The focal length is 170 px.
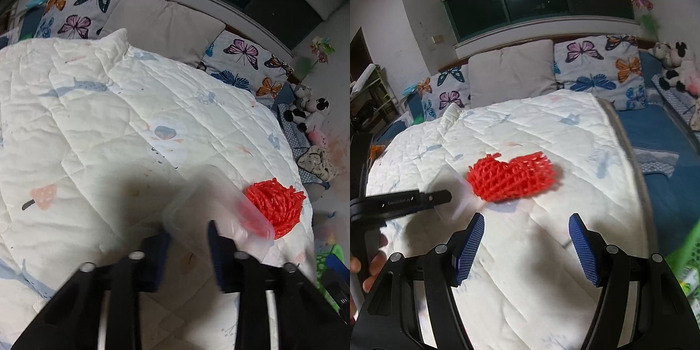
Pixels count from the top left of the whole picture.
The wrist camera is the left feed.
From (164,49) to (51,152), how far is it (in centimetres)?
79.9

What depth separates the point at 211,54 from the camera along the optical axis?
0.693 metres

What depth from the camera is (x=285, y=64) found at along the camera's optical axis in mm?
695

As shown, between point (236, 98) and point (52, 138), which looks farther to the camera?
point (236, 98)

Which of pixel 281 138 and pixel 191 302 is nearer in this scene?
pixel 191 302

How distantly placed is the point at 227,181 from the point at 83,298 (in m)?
0.164

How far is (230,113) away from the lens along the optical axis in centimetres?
24.9

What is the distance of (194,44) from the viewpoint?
2.117ft

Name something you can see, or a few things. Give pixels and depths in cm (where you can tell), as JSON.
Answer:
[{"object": "red mesh net", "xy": [276, 207]}, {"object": "white quilt", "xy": [80, 135], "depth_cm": 13.0}, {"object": "clear plastic container", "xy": [214, 215]}]

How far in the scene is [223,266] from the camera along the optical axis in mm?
70

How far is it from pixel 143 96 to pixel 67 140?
0.106 metres

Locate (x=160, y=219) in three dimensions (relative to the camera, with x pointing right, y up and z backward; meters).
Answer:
(-0.011, -0.034, -0.126)

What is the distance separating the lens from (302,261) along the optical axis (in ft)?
0.546

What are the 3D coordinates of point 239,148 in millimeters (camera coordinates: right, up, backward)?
(86, 37, -211)

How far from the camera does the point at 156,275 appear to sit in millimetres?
67

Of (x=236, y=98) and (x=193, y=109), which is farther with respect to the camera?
(x=236, y=98)

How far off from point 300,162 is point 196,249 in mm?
957

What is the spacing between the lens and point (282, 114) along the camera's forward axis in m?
0.957
